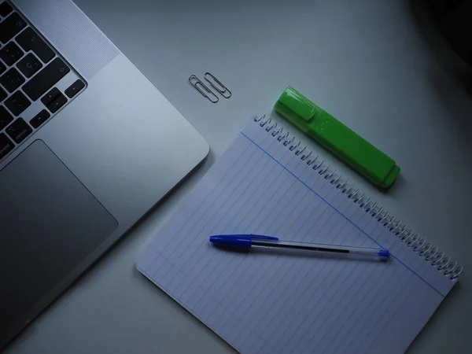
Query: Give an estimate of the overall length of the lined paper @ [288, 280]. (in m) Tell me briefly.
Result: Estimated 0.222 m.
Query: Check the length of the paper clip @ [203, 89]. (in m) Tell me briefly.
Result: Best guess, 0.031 m.
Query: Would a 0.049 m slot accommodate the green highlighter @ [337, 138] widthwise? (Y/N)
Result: Y
